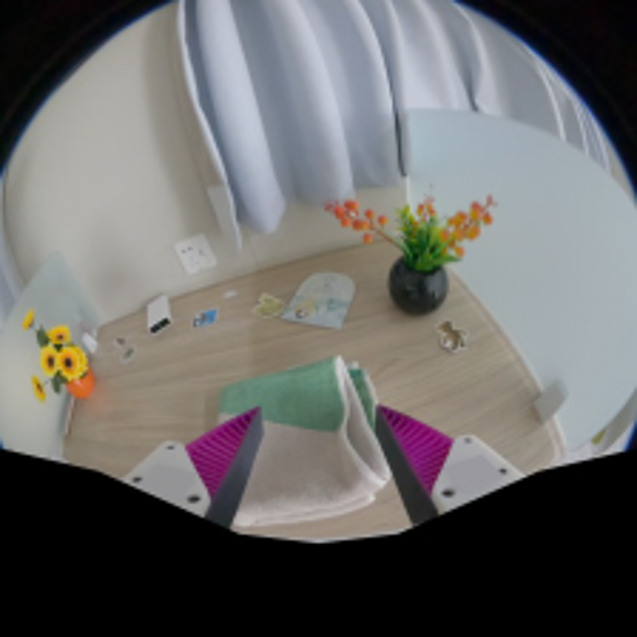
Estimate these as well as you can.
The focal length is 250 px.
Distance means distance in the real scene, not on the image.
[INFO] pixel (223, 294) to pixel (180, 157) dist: 33.2 cm.
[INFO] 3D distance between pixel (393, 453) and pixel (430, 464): 2.8 cm.
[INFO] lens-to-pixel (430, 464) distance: 8.3 cm.
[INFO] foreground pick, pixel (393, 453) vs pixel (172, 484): Pixel (172, 484).
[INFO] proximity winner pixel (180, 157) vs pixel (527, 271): Pixel (527, 271).
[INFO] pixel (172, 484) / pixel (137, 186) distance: 57.6 cm.
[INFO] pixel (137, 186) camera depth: 37.0 cm.
